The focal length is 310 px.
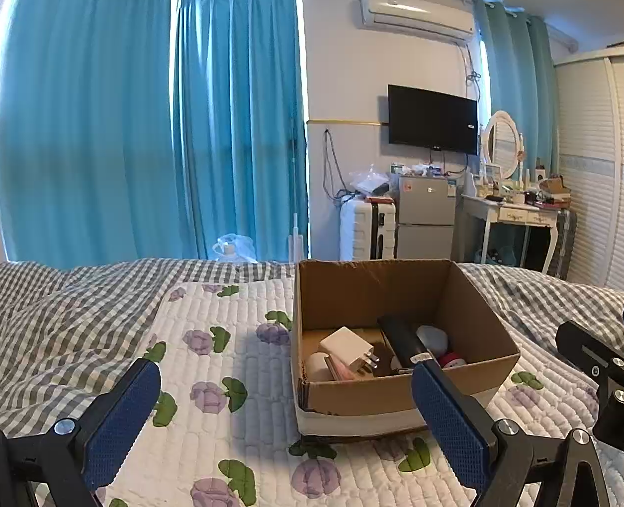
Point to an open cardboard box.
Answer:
[461,387]

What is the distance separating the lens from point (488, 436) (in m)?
0.057

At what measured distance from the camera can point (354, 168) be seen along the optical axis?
2094 millimetres

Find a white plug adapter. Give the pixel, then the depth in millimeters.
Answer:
(349, 347), 354 millimeters

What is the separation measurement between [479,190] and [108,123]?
7.384ft

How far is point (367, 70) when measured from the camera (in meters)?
1.888

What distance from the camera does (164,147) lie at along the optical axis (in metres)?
1.781

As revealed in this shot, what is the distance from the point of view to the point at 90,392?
22.5 centimetres

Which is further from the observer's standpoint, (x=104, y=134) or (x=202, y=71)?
(x=202, y=71)

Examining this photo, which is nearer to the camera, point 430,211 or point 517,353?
point 517,353

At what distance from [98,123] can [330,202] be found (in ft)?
5.185

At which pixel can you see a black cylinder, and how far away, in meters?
(404, 342), 0.336 meters

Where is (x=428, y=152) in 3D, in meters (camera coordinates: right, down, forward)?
(0.861, -0.740, 2.044)

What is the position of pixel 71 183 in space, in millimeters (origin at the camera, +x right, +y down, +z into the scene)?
(-939, -302, 916)

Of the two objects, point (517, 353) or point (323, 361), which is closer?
point (517, 353)

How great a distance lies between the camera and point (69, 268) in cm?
93.5

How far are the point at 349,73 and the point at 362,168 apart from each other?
0.710 meters

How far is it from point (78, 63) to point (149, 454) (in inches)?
55.46

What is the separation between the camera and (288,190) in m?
2.208

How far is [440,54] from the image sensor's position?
72.29 inches

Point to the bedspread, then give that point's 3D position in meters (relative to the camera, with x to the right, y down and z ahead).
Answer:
[218, 432], at (-0.088, 0.171, 0.247)
